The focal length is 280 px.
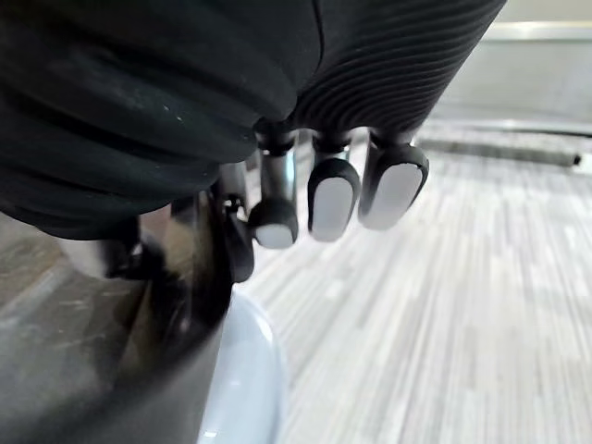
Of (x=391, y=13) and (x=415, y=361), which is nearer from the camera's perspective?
(x=391, y=13)

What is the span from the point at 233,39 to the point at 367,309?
0.764 m

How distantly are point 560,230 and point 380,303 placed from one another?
31.61 inches

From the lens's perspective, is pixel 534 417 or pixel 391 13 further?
pixel 534 417

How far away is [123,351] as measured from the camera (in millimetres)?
87

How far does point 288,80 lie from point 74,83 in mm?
39

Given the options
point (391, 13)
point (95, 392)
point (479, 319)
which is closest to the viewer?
point (391, 13)

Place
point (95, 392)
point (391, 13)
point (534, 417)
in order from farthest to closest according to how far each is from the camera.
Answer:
point (534, 417)
point (95, 392)
point (391, 13)

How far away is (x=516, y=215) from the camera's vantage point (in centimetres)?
112.1

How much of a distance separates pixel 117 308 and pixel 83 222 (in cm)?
6.2

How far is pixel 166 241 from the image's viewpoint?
0.097 m

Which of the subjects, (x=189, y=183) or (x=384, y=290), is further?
(x=384, y=290)

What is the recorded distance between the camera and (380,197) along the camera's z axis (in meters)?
0.106

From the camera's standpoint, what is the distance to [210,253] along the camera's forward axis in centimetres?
9.7

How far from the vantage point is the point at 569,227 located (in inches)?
40.80

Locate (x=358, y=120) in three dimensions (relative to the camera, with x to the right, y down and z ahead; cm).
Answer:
(2.1, -3.4, 8.5)

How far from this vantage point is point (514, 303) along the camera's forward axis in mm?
742

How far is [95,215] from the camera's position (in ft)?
0.227

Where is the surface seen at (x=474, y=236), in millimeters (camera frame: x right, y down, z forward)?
(657, 9, 1008)

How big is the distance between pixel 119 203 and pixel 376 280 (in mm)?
834

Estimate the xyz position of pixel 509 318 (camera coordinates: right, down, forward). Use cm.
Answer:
(54.4, 21.1, 69.9)

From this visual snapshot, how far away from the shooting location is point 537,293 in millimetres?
768

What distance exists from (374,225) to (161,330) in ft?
0.291
